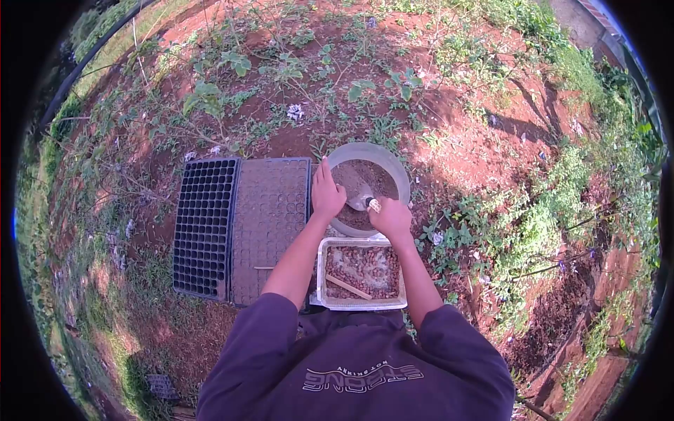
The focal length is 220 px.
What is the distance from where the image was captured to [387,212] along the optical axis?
471 mm

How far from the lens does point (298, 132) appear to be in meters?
1.600

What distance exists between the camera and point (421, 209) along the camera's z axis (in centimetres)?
153.5

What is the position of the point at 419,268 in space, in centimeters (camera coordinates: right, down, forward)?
(15.4, 11.7, 41.9)

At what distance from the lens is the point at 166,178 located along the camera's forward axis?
1.621 metres

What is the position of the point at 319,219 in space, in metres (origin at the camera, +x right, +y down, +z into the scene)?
(-0.057, 0.016, 0.480)

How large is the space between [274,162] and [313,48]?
2.104 m

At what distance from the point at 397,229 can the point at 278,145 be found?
4.521ft

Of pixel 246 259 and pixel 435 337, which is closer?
pixel 435 337

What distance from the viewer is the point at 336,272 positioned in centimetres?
69.1

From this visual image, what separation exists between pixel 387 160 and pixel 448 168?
1.277 meters

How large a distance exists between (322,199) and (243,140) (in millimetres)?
1502

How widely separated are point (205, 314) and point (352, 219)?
61.84 inches

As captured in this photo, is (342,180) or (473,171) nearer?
(342,180)

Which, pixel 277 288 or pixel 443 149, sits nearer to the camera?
pixel 277 288

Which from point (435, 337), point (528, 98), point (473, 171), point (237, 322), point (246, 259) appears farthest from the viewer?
point (528, 98)

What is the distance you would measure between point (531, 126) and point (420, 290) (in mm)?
3082

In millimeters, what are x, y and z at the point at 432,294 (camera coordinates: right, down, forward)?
(182, 173, 399)

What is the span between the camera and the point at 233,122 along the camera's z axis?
167.8cm

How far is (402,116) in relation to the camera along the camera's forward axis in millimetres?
1638

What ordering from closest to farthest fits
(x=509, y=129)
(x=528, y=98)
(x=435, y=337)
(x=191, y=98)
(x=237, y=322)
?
(x=237, y=322), (x=435, y=337), (x=191, y=98), (x=509, y=129), (x=528, y=98)

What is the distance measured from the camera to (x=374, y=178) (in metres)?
0.676

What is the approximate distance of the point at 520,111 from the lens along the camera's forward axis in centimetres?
193.2
